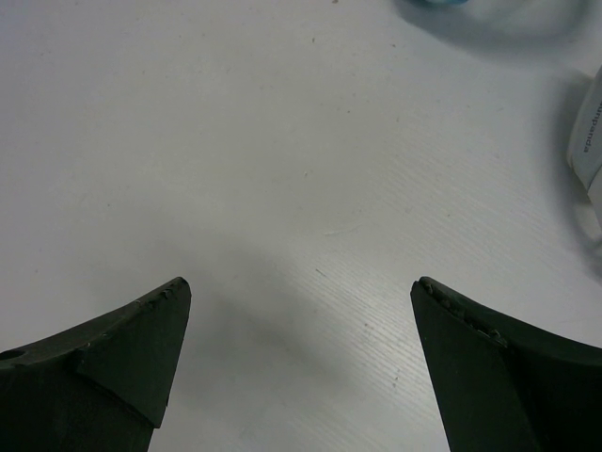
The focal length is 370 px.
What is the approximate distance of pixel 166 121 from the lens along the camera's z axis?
31.6cm

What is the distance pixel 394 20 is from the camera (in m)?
0.340

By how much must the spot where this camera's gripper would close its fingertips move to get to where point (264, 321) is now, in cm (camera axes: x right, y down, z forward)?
(-2.9, 4.7, 13.1)

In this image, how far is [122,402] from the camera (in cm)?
9.3

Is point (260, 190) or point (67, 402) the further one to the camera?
point (260, 190)

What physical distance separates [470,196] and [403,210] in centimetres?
5.7

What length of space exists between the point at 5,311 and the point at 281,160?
244 millimetres

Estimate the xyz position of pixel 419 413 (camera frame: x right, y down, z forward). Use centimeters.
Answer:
(8.2, 13.4, 26.6)

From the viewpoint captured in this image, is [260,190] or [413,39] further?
[413,39]

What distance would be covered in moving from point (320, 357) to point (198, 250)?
0.407 feet

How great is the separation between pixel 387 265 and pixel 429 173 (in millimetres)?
85

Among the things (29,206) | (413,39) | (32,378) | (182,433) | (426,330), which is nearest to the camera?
(32,378)

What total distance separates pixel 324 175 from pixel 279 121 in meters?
0.062

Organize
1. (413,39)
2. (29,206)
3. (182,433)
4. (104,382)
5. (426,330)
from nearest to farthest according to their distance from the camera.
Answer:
1. (104,382)
2. (426,330)
3. (182,433)
4. (29,206)
5. (413,39)

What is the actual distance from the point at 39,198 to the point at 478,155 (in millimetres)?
366

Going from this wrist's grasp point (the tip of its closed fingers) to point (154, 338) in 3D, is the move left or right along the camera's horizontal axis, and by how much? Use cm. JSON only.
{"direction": "left", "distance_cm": 4.4}

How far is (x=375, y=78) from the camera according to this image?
0.326m

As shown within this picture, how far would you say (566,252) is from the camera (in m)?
0.293

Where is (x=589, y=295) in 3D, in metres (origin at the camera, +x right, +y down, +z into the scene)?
(0.221, 0.052, 0.285)

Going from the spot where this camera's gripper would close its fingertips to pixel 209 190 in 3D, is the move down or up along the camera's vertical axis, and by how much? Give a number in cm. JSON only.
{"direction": "up", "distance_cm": 5.4}

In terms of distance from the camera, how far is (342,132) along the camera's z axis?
31.5 centimetres

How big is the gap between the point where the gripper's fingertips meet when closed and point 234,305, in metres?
0.148

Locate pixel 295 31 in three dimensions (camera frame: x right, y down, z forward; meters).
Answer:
(-0.009, -0.180, 0.337)

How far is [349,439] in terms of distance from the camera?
26.2 cm

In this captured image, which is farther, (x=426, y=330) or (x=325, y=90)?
(x=325, y=90)

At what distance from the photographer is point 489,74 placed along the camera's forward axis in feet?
1.075

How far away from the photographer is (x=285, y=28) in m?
0.337
